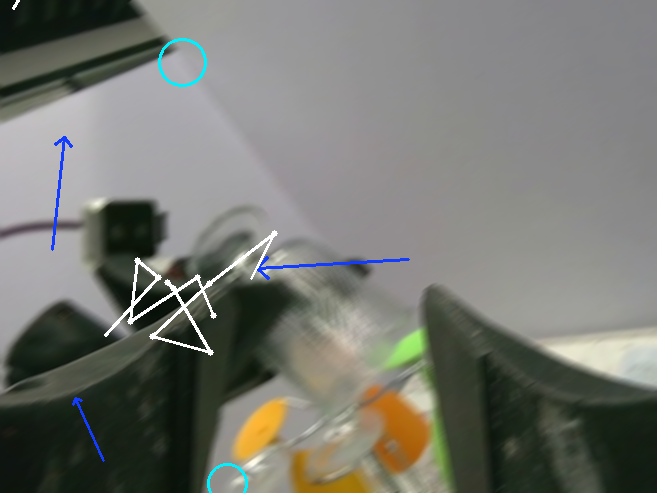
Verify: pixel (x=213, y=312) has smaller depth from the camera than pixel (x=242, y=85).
Yep.
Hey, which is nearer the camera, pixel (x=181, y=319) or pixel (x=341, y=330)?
From the camera's viewpoint, the closer of pixel (x=181, y=319) and pixel (x=341, y=330) is pixel (x=181, y=319).
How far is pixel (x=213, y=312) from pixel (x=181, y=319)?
Pixel (x=181, y=319) lies at a distance from pixel (x=213, y=312) of about 1.4 cm.
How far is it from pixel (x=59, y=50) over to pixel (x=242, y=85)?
The 3D distance between pixel (x=59, y=50) and pixel (x=242, y=85) comes to 208.4 cm.
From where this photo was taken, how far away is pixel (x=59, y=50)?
The distance between the camera and pixel (x=59, y=50) comes out to 244.2 cm.
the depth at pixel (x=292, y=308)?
The photo places pixel (x=292, y=308) at a depth of 21.9 cm.
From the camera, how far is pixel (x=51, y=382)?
The camera is separated from pixel (x=51, y=382) by 7.5 cm.
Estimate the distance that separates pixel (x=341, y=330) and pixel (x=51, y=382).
The actual distance between pixel (x=341, y=330) and pixel (x=51, y=382) is close to 15.2 cm.
